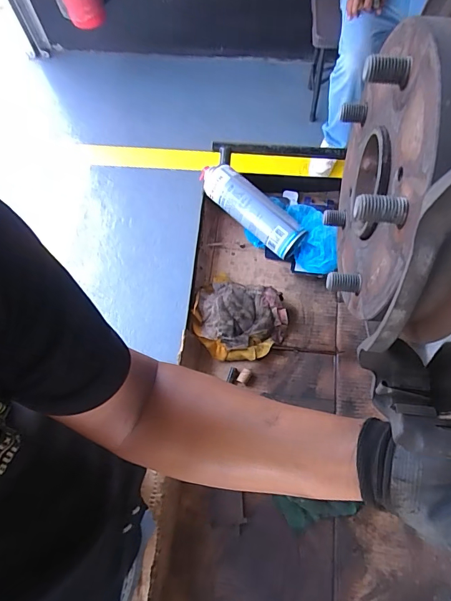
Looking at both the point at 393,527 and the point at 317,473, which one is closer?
the point at 317,473

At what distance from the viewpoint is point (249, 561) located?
0.534 m

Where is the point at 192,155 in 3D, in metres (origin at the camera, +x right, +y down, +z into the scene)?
(-0.148, -0.654, 1.839)

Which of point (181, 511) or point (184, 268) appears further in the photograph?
point (184, 268)

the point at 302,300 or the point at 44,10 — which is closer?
the point at 302,300

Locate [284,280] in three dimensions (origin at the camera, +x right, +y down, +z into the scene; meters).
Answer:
(0.105, -0.034, 0.698)

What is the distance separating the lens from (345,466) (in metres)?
0.285

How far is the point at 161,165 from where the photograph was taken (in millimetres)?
1854

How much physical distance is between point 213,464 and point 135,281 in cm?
136.8

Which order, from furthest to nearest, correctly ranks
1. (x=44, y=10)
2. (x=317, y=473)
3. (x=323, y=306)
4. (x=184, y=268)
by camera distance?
(x=44, y=10) > (x=184, y=268) > (x=323, y=306) > (x=317, y=473)

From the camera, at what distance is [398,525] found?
53.7 centimetres

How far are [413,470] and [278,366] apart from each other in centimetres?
38.6

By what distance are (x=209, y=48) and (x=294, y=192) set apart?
1.717m

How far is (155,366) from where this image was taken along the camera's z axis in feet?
1.219

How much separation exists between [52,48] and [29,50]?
118 mm

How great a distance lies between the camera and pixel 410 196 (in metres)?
0.169

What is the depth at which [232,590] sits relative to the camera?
0.521 meters

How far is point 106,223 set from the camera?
175.7 cm

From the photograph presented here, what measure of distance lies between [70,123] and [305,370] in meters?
2.044

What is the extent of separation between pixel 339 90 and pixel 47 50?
61.68 inches

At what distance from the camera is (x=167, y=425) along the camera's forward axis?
13.58 inches

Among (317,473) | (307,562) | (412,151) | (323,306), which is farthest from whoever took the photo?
(323,306)

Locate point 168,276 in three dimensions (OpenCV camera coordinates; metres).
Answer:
(-0.232, -0.095, 1.642)
